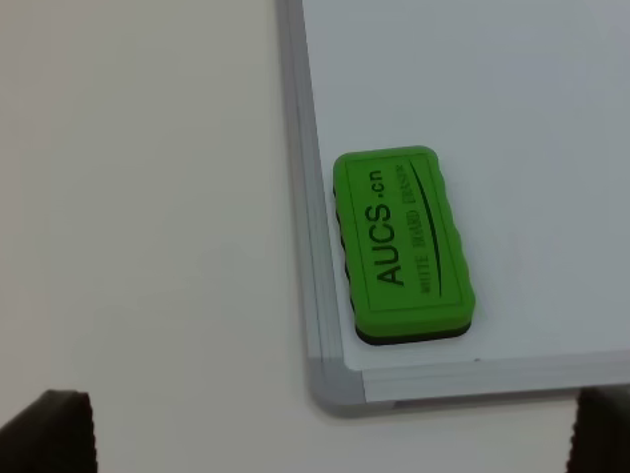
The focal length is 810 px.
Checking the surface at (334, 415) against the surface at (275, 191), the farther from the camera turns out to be the surface at (275, 191).
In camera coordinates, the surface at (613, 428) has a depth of 10.2 cm.
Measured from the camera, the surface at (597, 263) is 40.2 cm away.
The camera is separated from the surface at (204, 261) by 40.7 cm.
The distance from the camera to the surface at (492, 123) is 45.7 cm.
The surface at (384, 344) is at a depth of 37.0 cm.
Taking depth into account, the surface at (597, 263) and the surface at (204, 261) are 19.5 cm apart.
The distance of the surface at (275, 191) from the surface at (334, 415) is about 13.1 cm.
